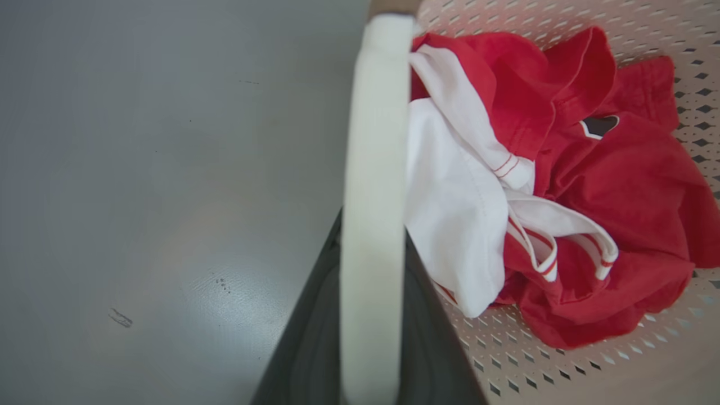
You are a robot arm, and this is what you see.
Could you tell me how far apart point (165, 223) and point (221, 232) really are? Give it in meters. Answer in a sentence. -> Point (165, 223) and point (221, 232) sit about 0.039 m from each other.
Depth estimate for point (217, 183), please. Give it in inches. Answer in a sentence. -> From the viewpoint of this photo, point (217, 183) is 7.6 in away.
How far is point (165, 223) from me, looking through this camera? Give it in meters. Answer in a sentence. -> The camera is separated from point (165, 223) by 0.193 m.
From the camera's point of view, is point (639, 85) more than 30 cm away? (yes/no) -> no
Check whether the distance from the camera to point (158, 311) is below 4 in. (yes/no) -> no
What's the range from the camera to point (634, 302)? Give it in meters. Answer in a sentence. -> The camera is separated from point (634, 302) by 0.168 m.
